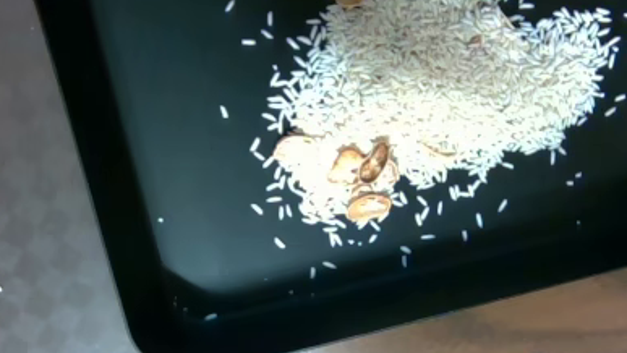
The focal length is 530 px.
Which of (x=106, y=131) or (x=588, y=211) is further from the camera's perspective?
(x=588, y=211)

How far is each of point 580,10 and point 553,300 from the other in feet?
0.469

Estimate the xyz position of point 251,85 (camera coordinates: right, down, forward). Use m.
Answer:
(-0.028, -0.041, 0.243)

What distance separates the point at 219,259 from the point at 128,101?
0.273 feet

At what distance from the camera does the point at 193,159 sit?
243 mm

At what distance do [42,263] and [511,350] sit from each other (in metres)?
0.234

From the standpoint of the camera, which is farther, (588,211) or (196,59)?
(588,211)

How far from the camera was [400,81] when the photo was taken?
0.247 m

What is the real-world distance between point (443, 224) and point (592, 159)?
8.2 cm

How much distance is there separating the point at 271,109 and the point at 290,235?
0.195 ft

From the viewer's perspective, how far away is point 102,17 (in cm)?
23.6

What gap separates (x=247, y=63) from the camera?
0.243 metres

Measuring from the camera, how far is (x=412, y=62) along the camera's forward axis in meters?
0.247

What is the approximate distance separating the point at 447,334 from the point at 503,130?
4.11 inches

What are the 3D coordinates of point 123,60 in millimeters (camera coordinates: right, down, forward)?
(-85, -51, 238)

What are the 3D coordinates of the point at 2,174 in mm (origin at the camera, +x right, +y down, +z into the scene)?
(-140, -1, 236)

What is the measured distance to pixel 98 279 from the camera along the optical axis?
0.241 m

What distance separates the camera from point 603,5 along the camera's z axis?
10.11 inches

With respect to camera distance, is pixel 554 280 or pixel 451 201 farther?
pixel 451 201

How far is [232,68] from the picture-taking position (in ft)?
0.795

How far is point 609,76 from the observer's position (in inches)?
10.21
